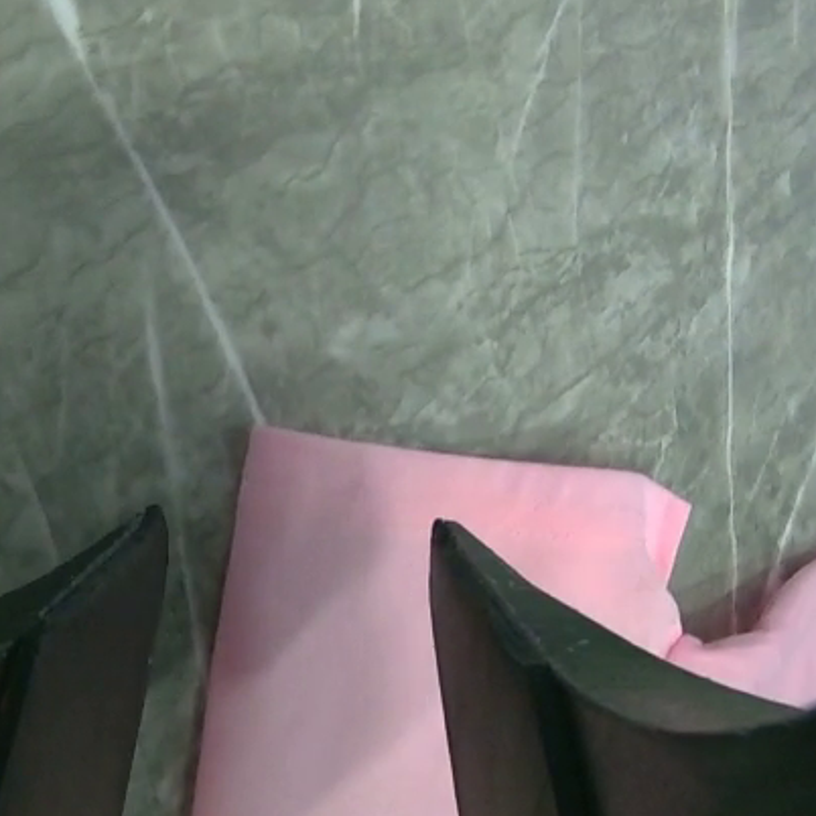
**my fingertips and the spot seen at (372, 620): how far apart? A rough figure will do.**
~49 millimeters

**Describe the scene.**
Two dark gripper fingers reach in from the bottom of the view, over a grey-green surface with white, marble-like veins. A piece of pink fabric lies on the surface, with a flat squared-off part between and under the fingers and a bunched part at the right edge.

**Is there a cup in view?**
No, there is no cup in view.

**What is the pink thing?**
A piece of pink fabric

